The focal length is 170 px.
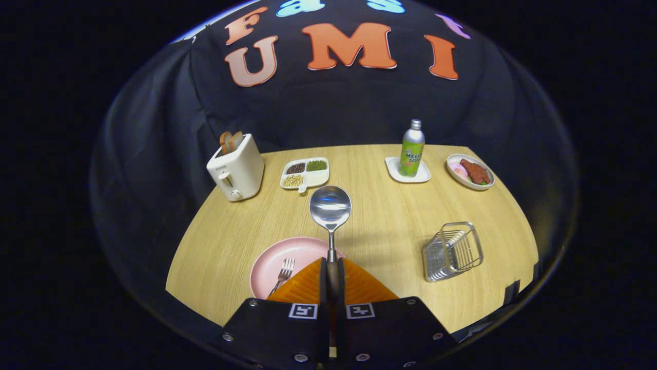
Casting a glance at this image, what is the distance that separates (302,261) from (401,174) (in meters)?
0.406

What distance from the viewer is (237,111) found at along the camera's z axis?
69.2 centimetres

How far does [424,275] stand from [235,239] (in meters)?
0.458

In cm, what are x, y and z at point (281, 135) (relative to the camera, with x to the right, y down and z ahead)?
(-26.5, -33.5, 79.8)

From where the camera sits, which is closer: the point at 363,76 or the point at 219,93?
the point at 363,76

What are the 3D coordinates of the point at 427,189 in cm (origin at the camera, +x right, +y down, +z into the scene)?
(28.3, -0.9, 44.5)

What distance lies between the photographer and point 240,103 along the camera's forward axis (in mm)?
651

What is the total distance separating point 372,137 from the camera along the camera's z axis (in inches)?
29.08

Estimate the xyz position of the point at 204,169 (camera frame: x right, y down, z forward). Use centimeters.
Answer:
(-74.5, -14.6, 75.6)

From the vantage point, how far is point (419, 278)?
0.258m

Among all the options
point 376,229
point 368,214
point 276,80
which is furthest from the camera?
point 276,80

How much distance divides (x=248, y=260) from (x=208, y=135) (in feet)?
2.797

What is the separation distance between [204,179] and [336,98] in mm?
864

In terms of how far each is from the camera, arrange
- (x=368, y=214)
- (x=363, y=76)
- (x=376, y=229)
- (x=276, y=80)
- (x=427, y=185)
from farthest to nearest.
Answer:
(x=276, y=80) > (x=363, y=76) > (x=427, y=185) > (x=368, y=214) > (x=376, y=229)

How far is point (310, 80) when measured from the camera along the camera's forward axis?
1.804ft

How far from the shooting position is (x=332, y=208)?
0.156 meters

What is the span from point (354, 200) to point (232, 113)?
0.831 metres

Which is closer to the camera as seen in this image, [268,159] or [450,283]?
[450,283]

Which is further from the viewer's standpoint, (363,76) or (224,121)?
(224,121)

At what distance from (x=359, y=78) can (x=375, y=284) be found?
733mm

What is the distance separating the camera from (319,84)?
560 mm

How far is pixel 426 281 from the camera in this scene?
24.8 cm

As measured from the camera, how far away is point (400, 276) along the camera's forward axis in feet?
0.893
